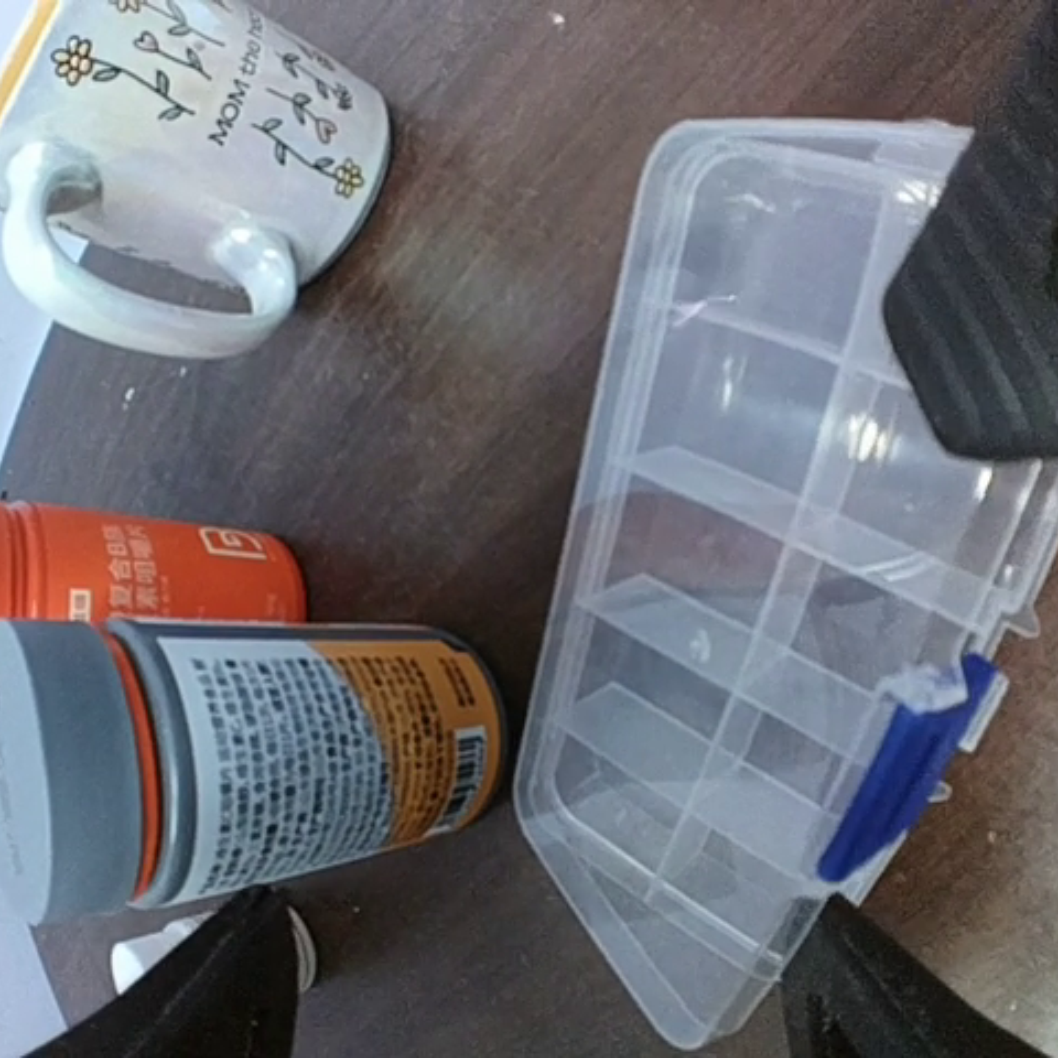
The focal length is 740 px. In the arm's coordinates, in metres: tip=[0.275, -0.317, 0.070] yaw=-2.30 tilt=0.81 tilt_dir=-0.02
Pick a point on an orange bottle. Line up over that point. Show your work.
Orange bottle: at (1, 560)
Going straight down, the gripper lands at: (704, 848)
Gap right in the picture ≈ -0.125 m
Gap up in the picture ≈ 0.059 m
Picture right, in the arm's axes = (cos(yaw), sin(yaw)) = (cos(-2.30), sin(-2.30)) = (-0.666, -0.746)
Picture up, in the arm's axes = (-sin(yaw), cos(yaw)) = (0.746, -0.666)
Move = gap right * picture right + gap up * picture up = -0.125 * (-0.666, -0.746) + 0.059 * (0.746, -0.666) = (0.127, 0.054) m
Target = tip + move = (0.275, -0.317) + (0.127, 0.054) = (0.402, -0.263) m
Length of the move = sqrt(0.127^2 + 0.054^2) = 0.138 m
Lined up already (within 0.02 m)? 0.138 >= 0.02, so no
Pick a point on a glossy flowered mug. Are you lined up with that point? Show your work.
Glossy flowered mug: at (173, 131)
Going straight down, the gripper lands at: (704, 848)
Gap right in the picture ≈ -0.099 m
Gap up in the picture ≈ 0.171 m
Picture right, in the arm's axes = (cos(yaw), sin(yaw)) = (cos(-2.30), sin(-2.30)) = (-0.666, -0.746)
Picture up, in the arm's axes = (-sin(yaw), cos(yaw)) = (0.746, -0.666)
Move = gap right * picture right + gap up * picture up = -0.099 * (-0.666, -0.746) + 0.171 * (0.746, -0.666) = (0.194, -0.040) m
Target = tip + move = (0.275, -0.317) + (0.194, -0.040) = (0.469, -0.357) m
Length of the move = sqrt(0.194^2 + (-0.040)^2) = 0.198 m
Lined up (within 0.02 m)? 0.198 >= 0.02, so no
